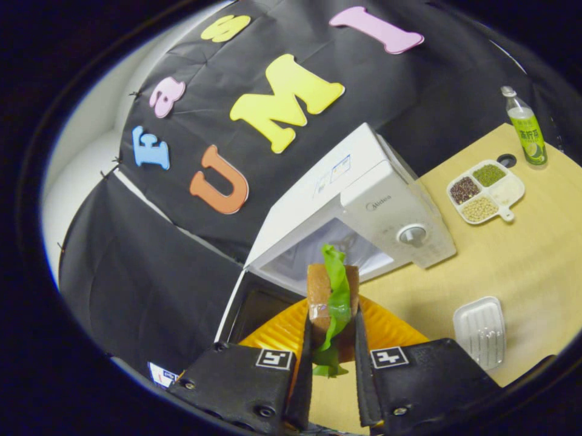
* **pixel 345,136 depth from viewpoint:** 22.2 inches
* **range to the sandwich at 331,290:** 4.3 inches
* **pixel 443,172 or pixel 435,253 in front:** pixel 435,253
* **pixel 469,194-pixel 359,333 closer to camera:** pixel 359,333
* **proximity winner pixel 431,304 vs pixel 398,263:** pixel 431,304
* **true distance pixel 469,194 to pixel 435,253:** 7.5 inches
